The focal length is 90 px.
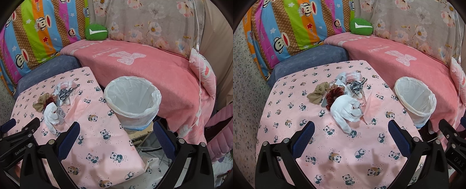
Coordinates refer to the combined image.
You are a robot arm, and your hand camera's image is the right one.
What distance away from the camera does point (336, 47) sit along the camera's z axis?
815mm

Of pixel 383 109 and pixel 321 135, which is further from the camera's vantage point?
pixel 383 109

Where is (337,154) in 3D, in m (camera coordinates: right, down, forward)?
(-0.037, 0.164, 0.207)

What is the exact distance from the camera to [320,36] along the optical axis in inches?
34.31

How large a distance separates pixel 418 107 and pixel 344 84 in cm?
46.1

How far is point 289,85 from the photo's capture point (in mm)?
422

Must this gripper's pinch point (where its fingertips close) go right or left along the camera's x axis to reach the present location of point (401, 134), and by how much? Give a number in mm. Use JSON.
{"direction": "right", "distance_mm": 51}

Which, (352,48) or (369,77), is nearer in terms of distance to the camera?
(369,77)

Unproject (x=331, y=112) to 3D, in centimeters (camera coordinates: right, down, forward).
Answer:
(-6.2, 5.2, 26.7)

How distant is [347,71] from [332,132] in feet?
1.09

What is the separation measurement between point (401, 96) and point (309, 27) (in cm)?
104.9

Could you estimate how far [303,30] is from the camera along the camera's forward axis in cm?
65.6

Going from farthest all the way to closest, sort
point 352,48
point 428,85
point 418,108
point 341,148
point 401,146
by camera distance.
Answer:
point 352,48, point 418,108, point 428,85, point 341,148, point 401,146

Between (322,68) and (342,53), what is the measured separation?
380mm

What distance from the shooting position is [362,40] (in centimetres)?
80.3

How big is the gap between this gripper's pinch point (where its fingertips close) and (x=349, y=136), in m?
0.15

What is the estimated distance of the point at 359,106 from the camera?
0.796ft

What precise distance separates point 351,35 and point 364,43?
1.394ft

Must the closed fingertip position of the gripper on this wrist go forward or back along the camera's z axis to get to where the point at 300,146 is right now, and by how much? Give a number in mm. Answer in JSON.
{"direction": "back", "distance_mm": 62}

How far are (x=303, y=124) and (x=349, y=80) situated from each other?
10.02 inches

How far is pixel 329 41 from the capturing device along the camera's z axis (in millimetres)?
911

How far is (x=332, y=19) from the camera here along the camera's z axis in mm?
786

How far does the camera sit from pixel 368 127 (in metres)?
0.27

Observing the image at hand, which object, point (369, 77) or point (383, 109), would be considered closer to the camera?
point (383, 109)

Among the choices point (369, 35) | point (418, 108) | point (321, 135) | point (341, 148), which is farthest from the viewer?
point (369, 35)

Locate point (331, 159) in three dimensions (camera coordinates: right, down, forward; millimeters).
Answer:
(-54, 177, 196)

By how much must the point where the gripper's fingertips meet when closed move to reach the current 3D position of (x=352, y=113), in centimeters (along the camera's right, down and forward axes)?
(0.2, 1.3, 10.3)
